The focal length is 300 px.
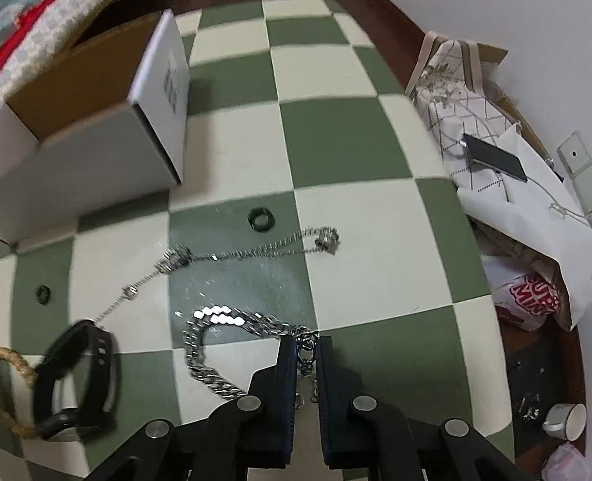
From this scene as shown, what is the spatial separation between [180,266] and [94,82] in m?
0.186

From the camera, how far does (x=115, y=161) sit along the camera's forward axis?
5.34 inches

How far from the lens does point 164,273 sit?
15.1 cm

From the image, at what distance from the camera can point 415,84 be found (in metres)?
0.540

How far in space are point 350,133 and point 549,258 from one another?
0.428 metres

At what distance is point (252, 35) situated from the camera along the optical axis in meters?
0.244

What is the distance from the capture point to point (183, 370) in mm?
131

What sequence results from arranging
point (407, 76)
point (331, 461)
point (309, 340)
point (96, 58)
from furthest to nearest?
point (407, 76)
point (96, 58)
point (309, 340)
point (331, 461)

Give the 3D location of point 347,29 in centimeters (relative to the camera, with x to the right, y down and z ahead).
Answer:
(5.1, -22.0, 24.8)

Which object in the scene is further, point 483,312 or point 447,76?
point 447,76

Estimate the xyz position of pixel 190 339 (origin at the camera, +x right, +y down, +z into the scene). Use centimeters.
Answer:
(-5.3, 4.8, 13.7)

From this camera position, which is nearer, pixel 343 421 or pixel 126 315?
pixel 343 421

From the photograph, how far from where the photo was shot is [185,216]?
16.4cm

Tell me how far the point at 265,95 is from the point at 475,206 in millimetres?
405

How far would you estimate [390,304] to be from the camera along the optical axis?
0.468ft

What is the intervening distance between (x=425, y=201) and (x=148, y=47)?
0.616ft

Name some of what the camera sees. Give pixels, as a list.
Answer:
- silver chain bracelet (210, 351)

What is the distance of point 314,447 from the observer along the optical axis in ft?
0.380
